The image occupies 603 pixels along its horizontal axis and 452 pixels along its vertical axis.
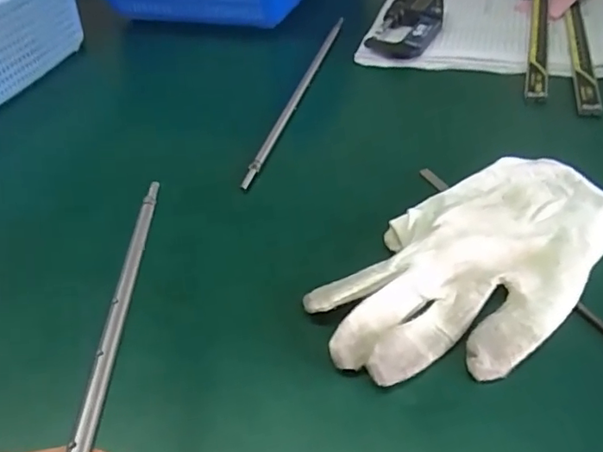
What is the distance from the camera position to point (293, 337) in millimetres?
277

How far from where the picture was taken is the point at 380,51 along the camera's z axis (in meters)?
0.49

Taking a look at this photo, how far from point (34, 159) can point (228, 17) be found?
0.30m

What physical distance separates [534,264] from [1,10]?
44.0 cm

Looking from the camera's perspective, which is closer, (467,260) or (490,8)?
(467,260)

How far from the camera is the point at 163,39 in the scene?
58.4 cm

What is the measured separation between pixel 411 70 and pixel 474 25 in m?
0.10

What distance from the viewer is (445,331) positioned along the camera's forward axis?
10.30 inches

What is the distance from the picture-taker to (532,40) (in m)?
0.47

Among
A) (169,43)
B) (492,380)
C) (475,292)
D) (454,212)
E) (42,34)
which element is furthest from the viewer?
(169,43)

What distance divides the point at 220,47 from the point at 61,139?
0.22m

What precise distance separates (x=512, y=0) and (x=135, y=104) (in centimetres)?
40.2

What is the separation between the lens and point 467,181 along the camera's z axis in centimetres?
32.4

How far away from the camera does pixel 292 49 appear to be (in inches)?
20.76

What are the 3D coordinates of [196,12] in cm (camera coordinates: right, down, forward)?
(-10.7, -21.7, 56.6)

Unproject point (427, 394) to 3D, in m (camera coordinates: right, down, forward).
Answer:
(0.057, 0.076, 0.248)

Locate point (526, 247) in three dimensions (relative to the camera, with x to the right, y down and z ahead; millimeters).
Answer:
(121, 12, 292)

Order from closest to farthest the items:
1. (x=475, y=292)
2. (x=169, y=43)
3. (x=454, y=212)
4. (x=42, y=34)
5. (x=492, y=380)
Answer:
(x=492, y=380) < (x=475, y=292) < (x=454, y=212) < (x=42, y=34) < (x=169, y=43)

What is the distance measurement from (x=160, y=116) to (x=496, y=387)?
1.510 feet

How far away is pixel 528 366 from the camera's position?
247 millimetres

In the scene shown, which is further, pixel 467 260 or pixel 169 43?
pixel 169 43

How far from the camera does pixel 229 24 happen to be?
562 mm

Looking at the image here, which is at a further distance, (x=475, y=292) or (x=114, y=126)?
(x=114, y=126)
